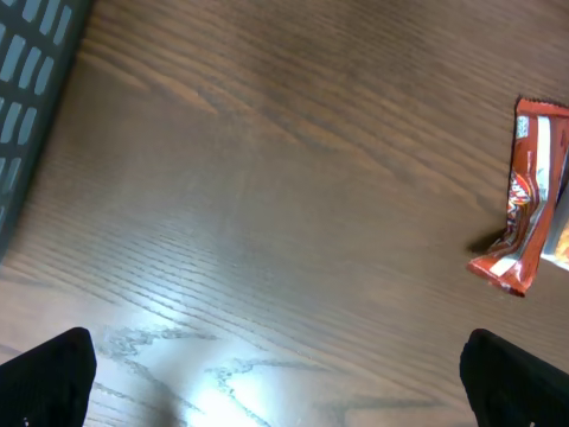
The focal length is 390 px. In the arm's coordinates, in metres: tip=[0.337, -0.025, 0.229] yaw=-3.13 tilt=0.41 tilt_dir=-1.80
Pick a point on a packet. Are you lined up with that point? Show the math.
Packet: at (506, 266)
Going straight down, the gripper lands at: (246, 237)
Offset right in the image ≈ 0.215 m
Offset up in the image ≈ -0.020 m
Image right, in the arm's axes = (cos(yaw), sin(yaw)) = (cos(-3.13), sin(-3.13)) = (-1.000, -0.012)
Image up, in the arm's axes = (-sin(yaw), cos(yaw)) = (0.012, -1.000)
Move = offset right × image right + offset up × image up = 0.215 × (-1.000, -0.012) + (-0.020) × (0.012, -1.000) = (-0.215, 0.017) m
Goal = tip + move = (0.337, -0.025) + (-0.215, 0.017) = (0.122, -0.008) m
Distance to move = √((-0.215)² + 0.017²) = 0.216 m
Lined up (within 0.02 m)? 0.216 ≥ 0.02, so no
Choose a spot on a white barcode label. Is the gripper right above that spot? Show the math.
White barcode label: at (523, 120)
Going straight down, the gripper lands at: (246, 237)
Offset right in the image ≈ 0.243 m
Offset up in the image ≈ 0.105 m
Image right, in the arm's axes = (cos(yaw), sin(yaw)) = (cos(-3.13), sin(-3.13)) = (-1.000, -0.012)
Image up, in the arm's axes = (-sin(yaw), cos(yaw)) = (0.012, -1.000)
Move = offset right × image right + offset up × image up = 0.243 × (-1.000, -0.012) + 0.105 × (0.012, -1.000) = (-0.242, -0.108) m
Goal = tip + move = (0.337, -0.025) + (-0.242, -0.108) = (0.095, -0.133) m
Distance to move = √((-0.242)² + (-0.108)²) = 0.265 m
Lined up (within 0.02 m)? 0.265 ≥ 0.02, so no
